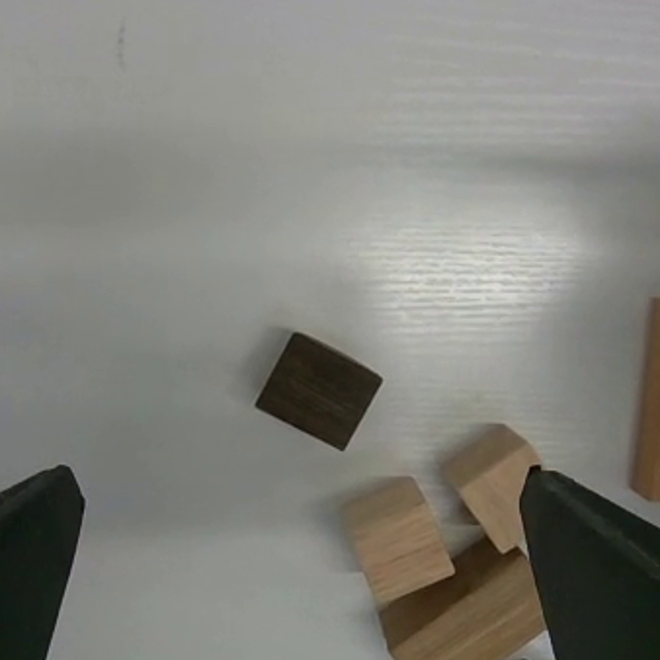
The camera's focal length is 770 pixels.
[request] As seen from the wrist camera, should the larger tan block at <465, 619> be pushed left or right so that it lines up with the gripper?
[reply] left
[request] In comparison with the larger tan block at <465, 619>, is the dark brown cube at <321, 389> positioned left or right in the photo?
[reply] left
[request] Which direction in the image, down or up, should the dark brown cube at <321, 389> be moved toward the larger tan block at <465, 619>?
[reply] down
